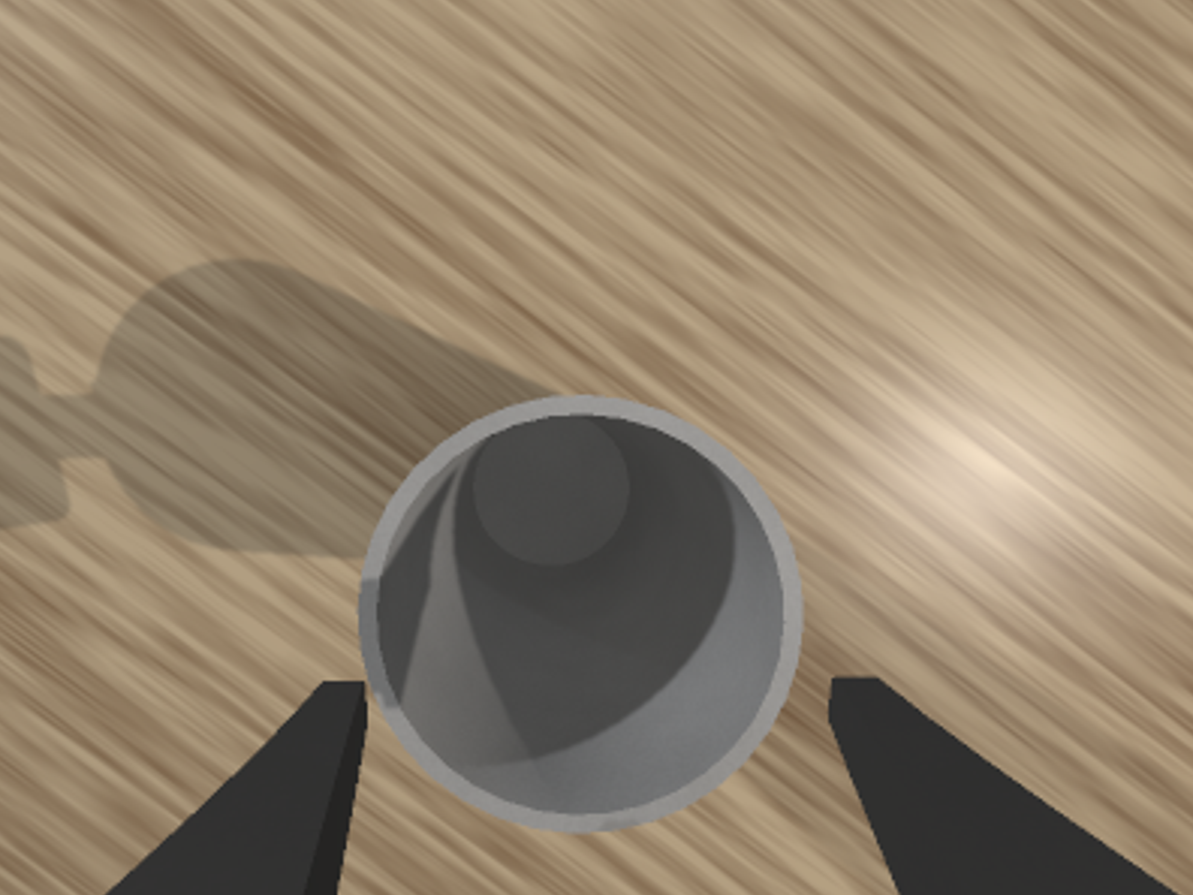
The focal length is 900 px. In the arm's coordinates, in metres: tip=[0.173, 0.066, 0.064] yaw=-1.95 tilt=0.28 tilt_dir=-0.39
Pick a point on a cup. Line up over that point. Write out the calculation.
Cup: pixel (579, 613)
Spot straight below the gripper: (554, 502)
Offset right in the picture ~ 0.004 m
Offset up in the picture ~ -0.020 m
Picture right, in the arm's axes = (cos(yaw), sin(yaw)) = (cos(-1.95), sin(-1.95)) = (-0.370, -0.929)
Picture up, in the arm's axes = (-sin(yaw), cos(yaw)) = (0.929, -0.370)
Move = offset right * picture right + offset up * picture up = 0.004 * (-0.370, -0.929) + (-0.020) * (0.929, -0.370) = (-0.020, 0.004) m
Goal = tip + move = (0.173, 0.066) + (-0.020, 0.004) = (0.153, 0.070) m
Distance to move = sqrt((-0.020)**2 + 0.004**2) = 0.02040 m
Already lined up (within 0.02 m)? 0.02040 >= 0.02, so no
